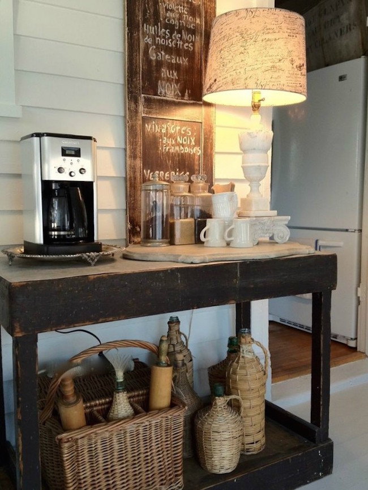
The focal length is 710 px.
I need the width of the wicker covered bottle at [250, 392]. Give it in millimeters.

It's about 118 mm across.

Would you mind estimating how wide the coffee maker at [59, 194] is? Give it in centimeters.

It's about 19.8 cm across.

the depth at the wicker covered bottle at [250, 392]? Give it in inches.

Somewhere near 87.6 in.

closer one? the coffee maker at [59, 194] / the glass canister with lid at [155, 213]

The coffee maker is nearer the lens.

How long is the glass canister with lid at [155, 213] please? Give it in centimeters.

Probably 23.8 cm.

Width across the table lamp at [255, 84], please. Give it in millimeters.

Approximately 327 mm.

